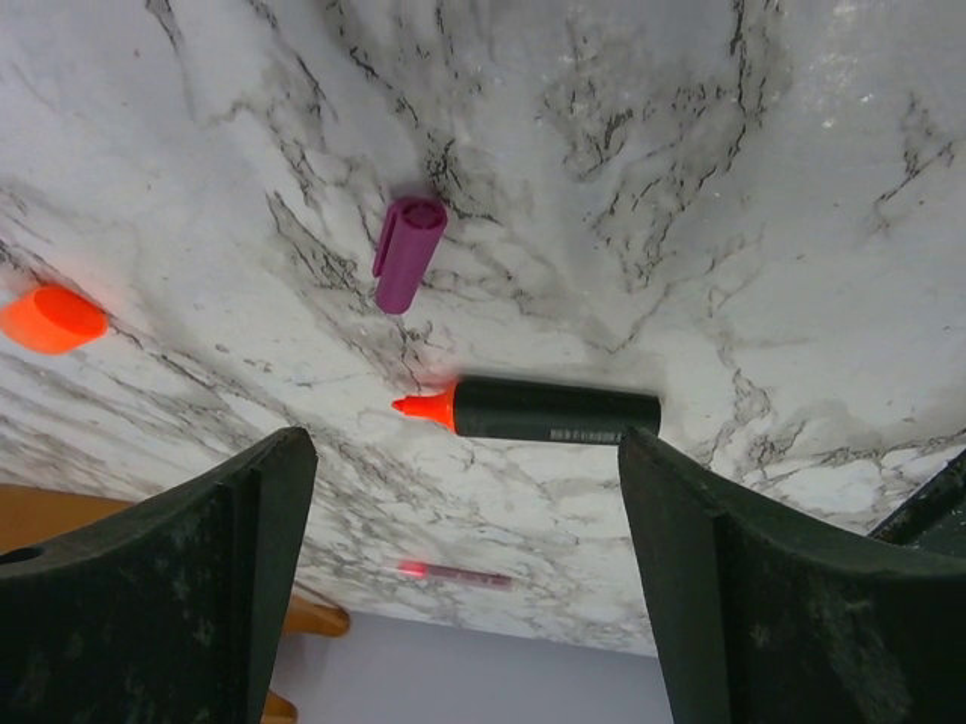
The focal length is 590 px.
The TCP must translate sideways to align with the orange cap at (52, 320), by 14.9 centimetres left.
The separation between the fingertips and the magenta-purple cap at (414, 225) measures 5.5 centimetres.
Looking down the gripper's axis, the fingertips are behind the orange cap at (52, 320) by 6.6 centimetres.
